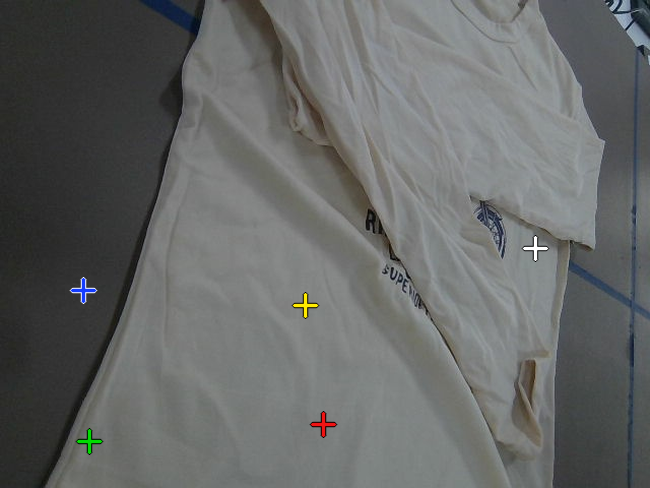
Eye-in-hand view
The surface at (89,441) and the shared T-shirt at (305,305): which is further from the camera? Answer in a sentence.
Between the surface at (89,441) and the shared T-shirt at (305,305), the greater distance from the camera belongs to the shared T-shirt at (305,305).

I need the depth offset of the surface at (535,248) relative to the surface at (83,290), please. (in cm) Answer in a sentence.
How much farther the surface at (535,248) is than the surface at (83,290) from the camera: 24.4cm.

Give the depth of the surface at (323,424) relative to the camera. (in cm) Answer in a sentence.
The camera sees the surface at (323,424) at a depth of 28.1cm.

